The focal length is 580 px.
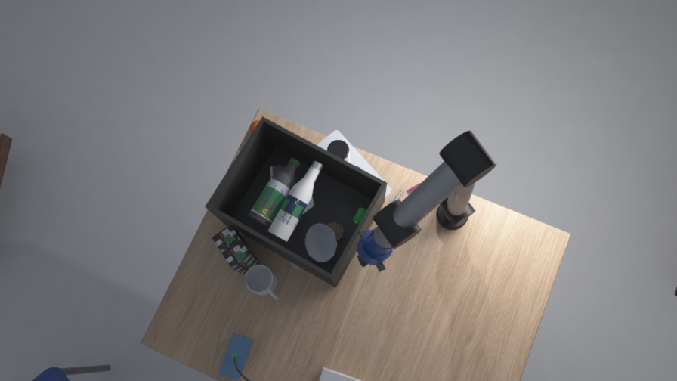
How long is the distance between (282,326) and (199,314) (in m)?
0.250

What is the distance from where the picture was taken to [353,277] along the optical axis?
5.655 ft

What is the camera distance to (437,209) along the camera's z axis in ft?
5.733

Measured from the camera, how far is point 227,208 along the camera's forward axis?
1708 millimetres

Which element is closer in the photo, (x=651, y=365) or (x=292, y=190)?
(x=292, y=190)

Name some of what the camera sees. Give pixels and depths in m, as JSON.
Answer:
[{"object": "bowl", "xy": [320, 243], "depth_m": 1.731}, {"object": "mug", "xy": [261, 280], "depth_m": 1.728}, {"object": "box", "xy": [235, 249], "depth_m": 1.599}, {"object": "bottle", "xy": [274, 194], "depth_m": 1.591}]

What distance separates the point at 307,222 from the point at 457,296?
49.7 centimetres

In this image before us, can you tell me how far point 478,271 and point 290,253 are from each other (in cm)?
57.8

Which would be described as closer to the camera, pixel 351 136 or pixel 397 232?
pixel 397 232

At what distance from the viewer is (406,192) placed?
5.852 feet

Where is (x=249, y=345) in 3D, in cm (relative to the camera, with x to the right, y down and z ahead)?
(-25.3, 44.1, 164.9)

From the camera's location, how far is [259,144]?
1689 mm

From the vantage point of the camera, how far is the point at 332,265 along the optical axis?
1.732 m

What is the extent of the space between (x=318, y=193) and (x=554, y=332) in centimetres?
136.0

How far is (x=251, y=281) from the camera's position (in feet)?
5.670

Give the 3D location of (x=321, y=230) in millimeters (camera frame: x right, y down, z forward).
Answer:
(-51, 121, 1726)

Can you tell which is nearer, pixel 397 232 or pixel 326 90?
pixel 397 232

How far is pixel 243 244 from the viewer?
1.603 metres
